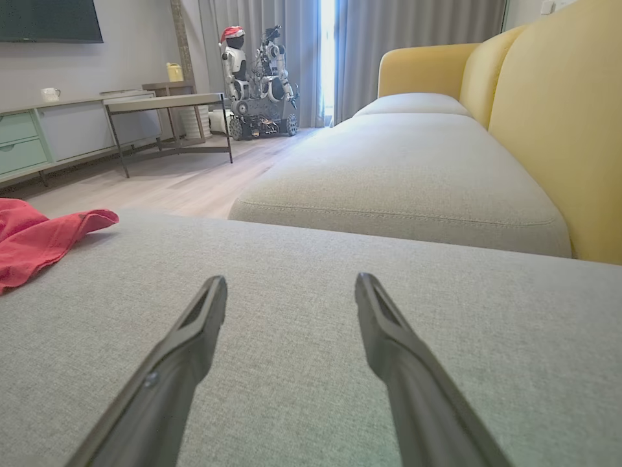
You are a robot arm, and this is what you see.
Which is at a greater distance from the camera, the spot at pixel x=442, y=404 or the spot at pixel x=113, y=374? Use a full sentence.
Of the spot at pixel x=442, y=404 and the spot at pixel x=113, y=374, the one sitting further away is the spot at pixel x=113, y=374.
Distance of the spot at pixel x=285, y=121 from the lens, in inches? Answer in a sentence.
The distance between the camera and the spot at pixel x=285, y=121 comes out to 129.1 in.
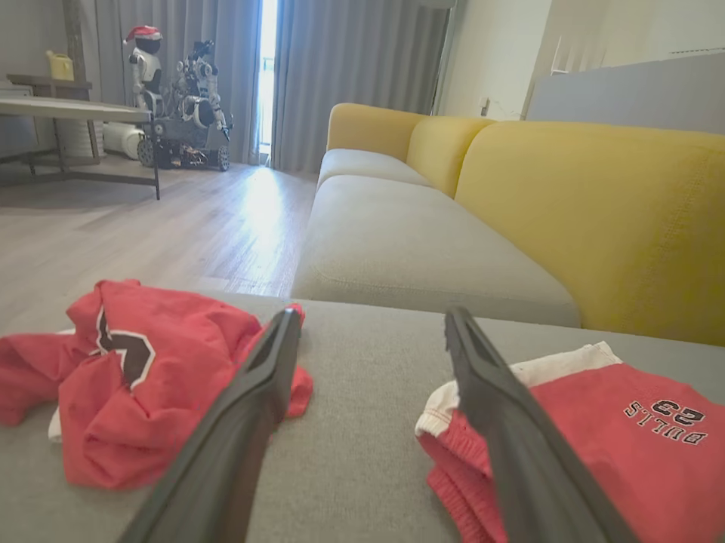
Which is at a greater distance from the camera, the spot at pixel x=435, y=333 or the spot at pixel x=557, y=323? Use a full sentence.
Of the spot at pixel x=435, y=333 and the spot at pixel x=557, y=323, the one sitting further away is the spot at pixel x=557, y=323.
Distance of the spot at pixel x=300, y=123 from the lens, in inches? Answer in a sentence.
The distance between the camera and the spot at pixel x=300, y=123 comes out to 141.0 in.
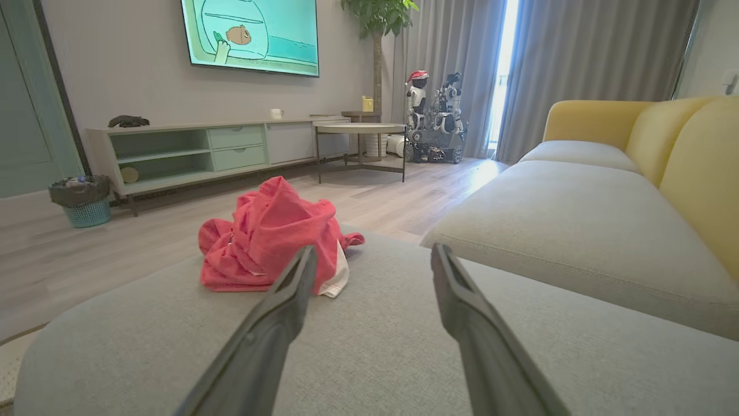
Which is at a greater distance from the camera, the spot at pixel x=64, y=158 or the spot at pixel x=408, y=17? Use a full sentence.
Of the spot at pixel x=64, y=158 and the spot at pixel x=408, y=17, the one sitting further away is the spot at pixel x=408, y=17.
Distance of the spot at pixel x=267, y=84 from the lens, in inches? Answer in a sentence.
The distance between the camera and the spot at pixel x=267, y=84 comes out to 97.5 in.
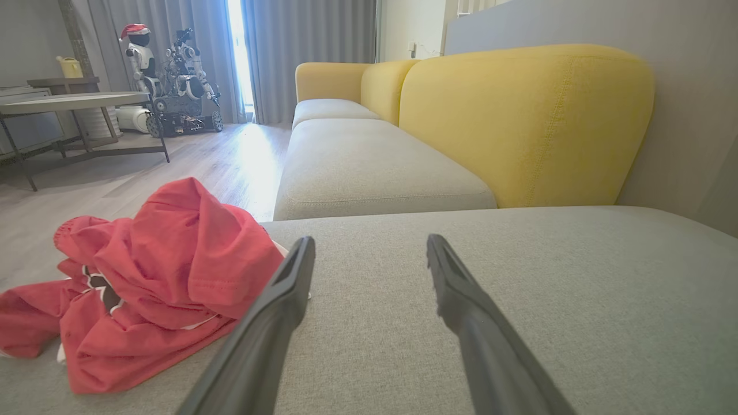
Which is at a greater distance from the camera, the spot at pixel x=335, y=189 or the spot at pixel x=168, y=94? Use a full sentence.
Of the spot at pixel x=335, y=189 and the spot at pixel x=168, y=94, the one sitting further away is the spot at pixel x=168, y=94.
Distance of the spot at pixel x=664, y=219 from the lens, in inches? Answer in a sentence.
The distance between the camera and the spot at pixel x=664, y=219 comes out to 20.4 in.
